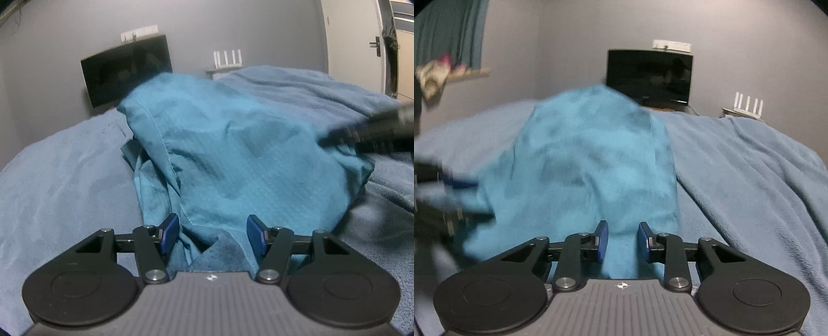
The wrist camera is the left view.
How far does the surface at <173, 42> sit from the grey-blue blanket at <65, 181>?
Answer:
They're about 1.63 meters apart.
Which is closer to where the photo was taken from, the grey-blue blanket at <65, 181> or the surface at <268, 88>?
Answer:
The grey-blue blanket at <65, 181> is closer to the camera.
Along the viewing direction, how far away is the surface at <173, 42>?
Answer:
1.40 meters, roughly.
